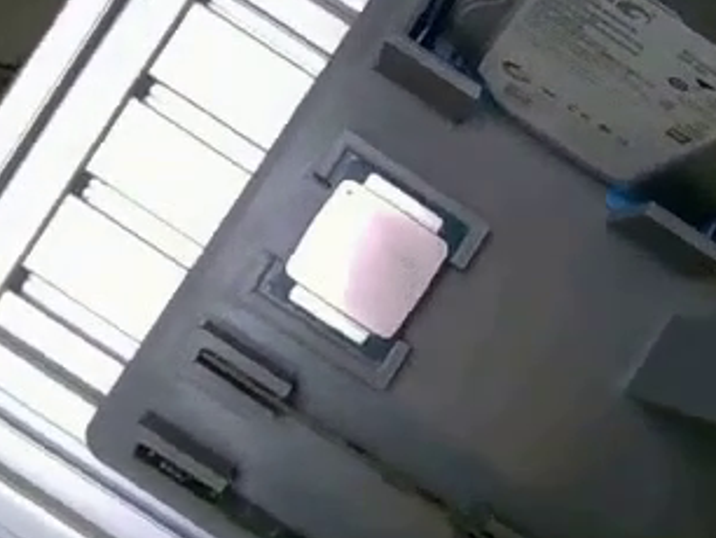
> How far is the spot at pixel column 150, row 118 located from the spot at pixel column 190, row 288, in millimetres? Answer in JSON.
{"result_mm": 61}
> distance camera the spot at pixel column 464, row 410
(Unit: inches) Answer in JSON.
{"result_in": 12.2}
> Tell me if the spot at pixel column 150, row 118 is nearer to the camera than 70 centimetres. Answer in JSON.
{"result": true}
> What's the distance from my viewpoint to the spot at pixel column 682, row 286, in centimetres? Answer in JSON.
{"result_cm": 31.5}
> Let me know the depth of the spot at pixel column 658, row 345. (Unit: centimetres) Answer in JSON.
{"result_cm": 31.1}
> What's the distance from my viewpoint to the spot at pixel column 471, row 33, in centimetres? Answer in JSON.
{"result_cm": 26.4}
